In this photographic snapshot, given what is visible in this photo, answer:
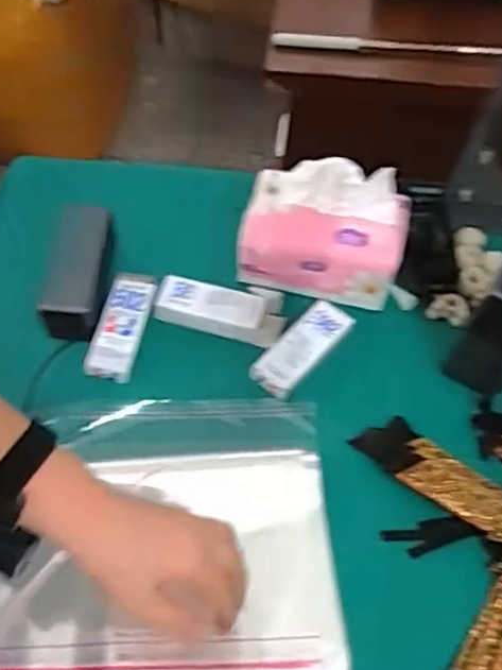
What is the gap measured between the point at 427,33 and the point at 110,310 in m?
0.586

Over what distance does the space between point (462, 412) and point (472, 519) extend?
0.108 m

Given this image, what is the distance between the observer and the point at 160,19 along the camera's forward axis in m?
1.992

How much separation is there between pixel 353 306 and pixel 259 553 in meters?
0.266

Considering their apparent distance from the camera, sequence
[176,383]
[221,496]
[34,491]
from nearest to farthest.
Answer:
[34,491], [221,496], [176,383]

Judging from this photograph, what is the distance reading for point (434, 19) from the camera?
940mm

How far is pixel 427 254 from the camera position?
0.689m

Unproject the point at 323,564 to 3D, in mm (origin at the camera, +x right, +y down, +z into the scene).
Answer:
(59, 186, 528)

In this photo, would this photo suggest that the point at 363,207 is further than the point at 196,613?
Yes

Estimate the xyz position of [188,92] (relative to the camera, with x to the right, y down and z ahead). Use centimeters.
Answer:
(-18.3, -68.0, 201.4)

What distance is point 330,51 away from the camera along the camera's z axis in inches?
36.69

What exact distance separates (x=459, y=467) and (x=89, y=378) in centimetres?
34.4

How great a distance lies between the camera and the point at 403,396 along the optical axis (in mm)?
627

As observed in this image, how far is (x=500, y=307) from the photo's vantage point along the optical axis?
21.46 inches

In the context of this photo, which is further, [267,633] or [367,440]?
[367,440]

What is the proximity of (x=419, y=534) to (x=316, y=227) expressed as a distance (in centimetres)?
28.8

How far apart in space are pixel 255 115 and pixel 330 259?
140.3cm

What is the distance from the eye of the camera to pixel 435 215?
735 millimetres

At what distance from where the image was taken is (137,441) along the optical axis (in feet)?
1.931

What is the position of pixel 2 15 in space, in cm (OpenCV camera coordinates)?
(-52.5, -66.4, 148.0)

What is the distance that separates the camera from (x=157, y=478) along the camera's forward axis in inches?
22.62

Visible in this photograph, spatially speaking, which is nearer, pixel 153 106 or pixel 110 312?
pixel 110 312

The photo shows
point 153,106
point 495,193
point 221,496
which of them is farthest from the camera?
point 153,106
